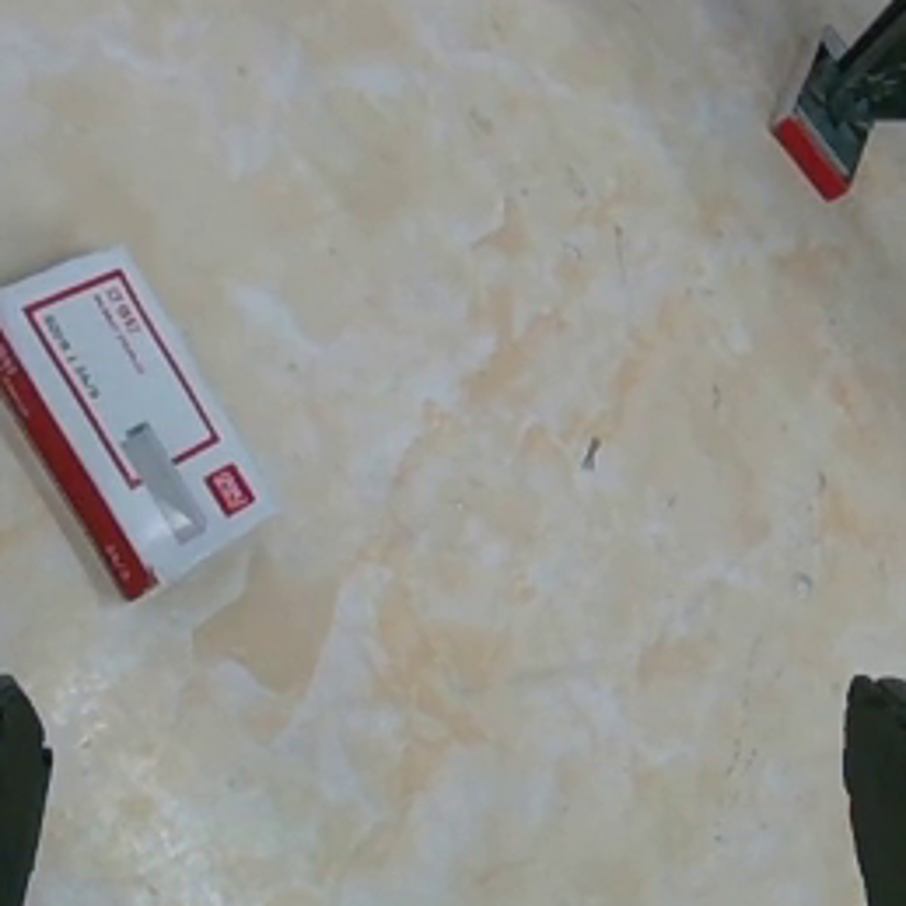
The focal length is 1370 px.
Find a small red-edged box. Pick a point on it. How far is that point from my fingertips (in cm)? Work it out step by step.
Where the fingertips would meet: pixel (446, 717), depth ≈ 14.9 cm
Small red-edged box: pixel (113, 400), depth ≈ 28.4 cm
Ahead = object depth - fingertip depth = 28.4 - 14.9 = 13.5 cm
Right of the fingertips ≈ -6.8 cm
Down from the fingertips ≈ -4.8 cm
Distance = sqrt(ahead^2 + right^2 + down^2) = sqrt(13.5^2 + (-6.8)^2 + (-4.8)^2) = 15.9 cm
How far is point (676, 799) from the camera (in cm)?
37.5
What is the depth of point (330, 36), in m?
0.372
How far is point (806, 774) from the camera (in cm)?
41.3
